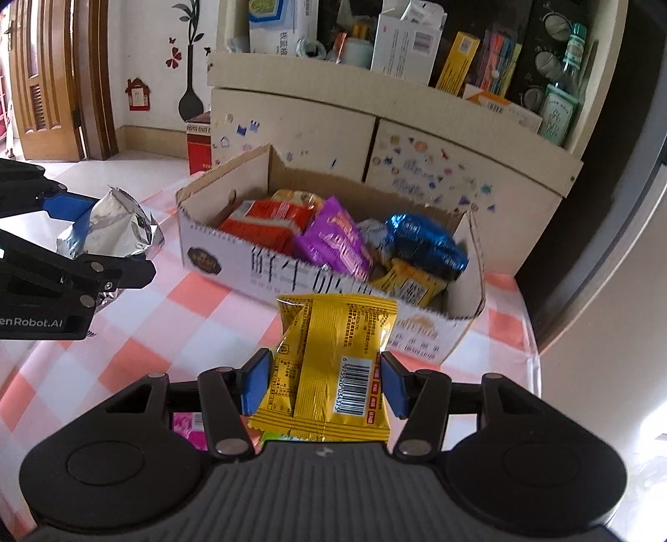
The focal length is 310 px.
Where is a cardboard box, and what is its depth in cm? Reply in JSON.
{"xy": [406, 48], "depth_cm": 27.3}
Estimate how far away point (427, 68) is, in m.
0.29
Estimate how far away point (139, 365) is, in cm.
23.1
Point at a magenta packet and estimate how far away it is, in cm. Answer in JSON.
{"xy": [332, 243], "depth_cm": 25.8}
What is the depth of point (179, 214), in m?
0.26
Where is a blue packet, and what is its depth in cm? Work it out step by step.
Pixel: (417, 239)
Endpoints: (415, 267), (436, 222)
Size in the image = sqrt((436 - 415)^2 + (267 - 222)^2) = 50 px
Real size: about 5.4 cm
Distance = focal length * real size / size in the image = 310 * 5.4 / 50 = 33.5 cm
